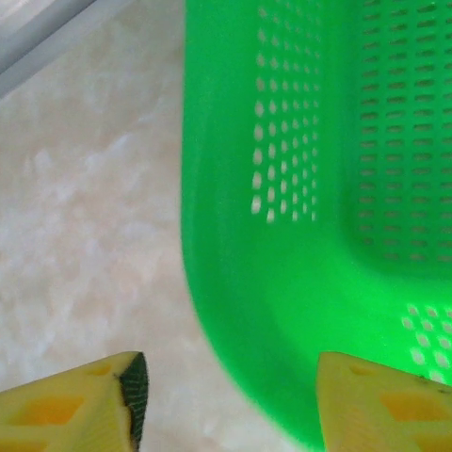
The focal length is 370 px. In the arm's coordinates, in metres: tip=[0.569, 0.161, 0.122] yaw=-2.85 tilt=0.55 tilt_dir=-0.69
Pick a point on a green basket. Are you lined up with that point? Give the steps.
Green basket: at (357, 131)
Where the gripper would land: (294, 298)
Offset right in the image ≈ 0.031 m
Offset up in the image ≈ 0.084 m
Image right, in the arm's axes = (cos(yaw), sin(yaw)) = (cos(-2.85), sin(-2.85)) = (-0.958, -0.287)
Image up, in the arm's axes = (-sin(yaw), cos(yaw)) = (0.287, -0.958)
Move = offset right * image right + offset up * image up = 0.031 * (-0.958, -0.287) + 0.084 * (0.287, -0.958) = (-0.006, -0.089) m
New position = tip + move = (0.569, 0.161) + (-0.006, -0.089) = (0.563, 0.072) m
Distance to move = sqrt((-0.006)^2 + (-0.089)^2) = 0.089 m
Lined up (within 0.02 m)? 0.089 >= 0.02, so no
